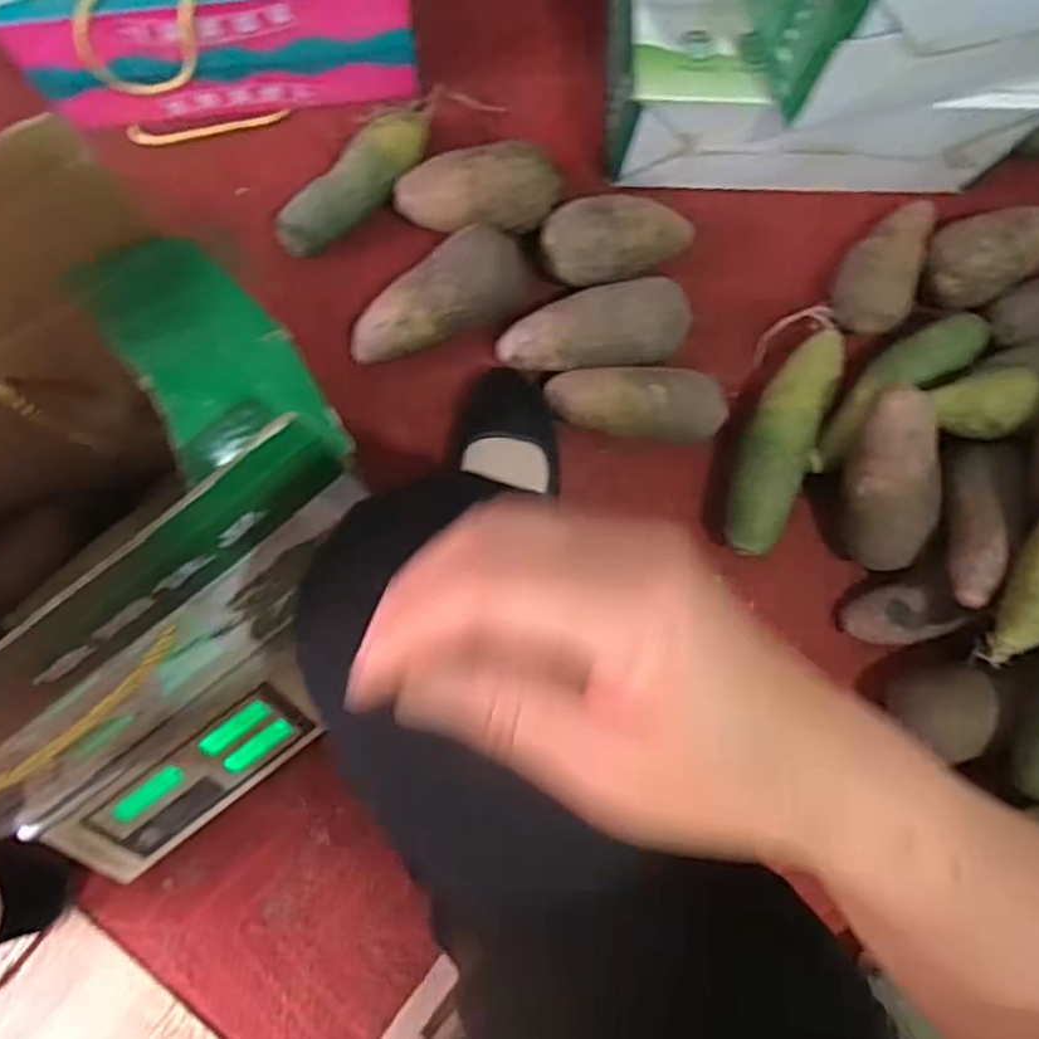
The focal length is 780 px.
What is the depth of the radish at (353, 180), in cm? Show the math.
Edges: (429, 106), (286, 250)
Real span ~ 18.5 cm
Span in pixels = sqrt((429 - 286)**2 + (250 - 106)**2) = 203 px
Distance = focal length * real span / span in pixels = 780 * 18.5 / 203 = 71.1 cm
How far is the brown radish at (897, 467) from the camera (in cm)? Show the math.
Edges: (891, 387), (891, 570)
Real span ~ 15.2 cm
Span in pixels = 570 - 387 = 183 px
Distance = focal length * real span / span in pixels = 780 * 15.2 / 183 = 64.8 cm
